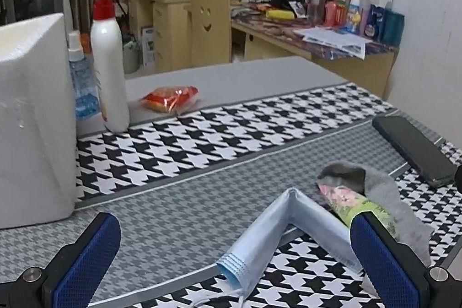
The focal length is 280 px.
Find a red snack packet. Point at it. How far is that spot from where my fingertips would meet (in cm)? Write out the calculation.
Where the fingertips would meet: at (233, 205), depth ≈ 13.1 cm
Red snack packet: at (171, 98), depth ≈ 39.4 cm
Ahead = object depth − fingertip depth = 39.4 − 13.1 = 26.3 cm
Right of the fingertips ≈ -9.0 cm
Down from the fingertips ≈ -8.4 cm
Distance = √(ahead² + right² + down²) = √(26.3² + (-9.0)² + (-8.4)²) = 29.0 cm
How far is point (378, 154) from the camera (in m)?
0.349
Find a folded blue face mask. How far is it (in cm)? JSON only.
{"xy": [278, 233], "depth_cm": 21.4}
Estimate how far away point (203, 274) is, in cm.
20.0
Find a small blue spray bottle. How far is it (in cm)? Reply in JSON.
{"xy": [82, 86], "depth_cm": 35.4}
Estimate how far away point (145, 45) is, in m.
2.394
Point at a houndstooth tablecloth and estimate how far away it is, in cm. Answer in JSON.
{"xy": [214, 143], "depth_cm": 34.7}
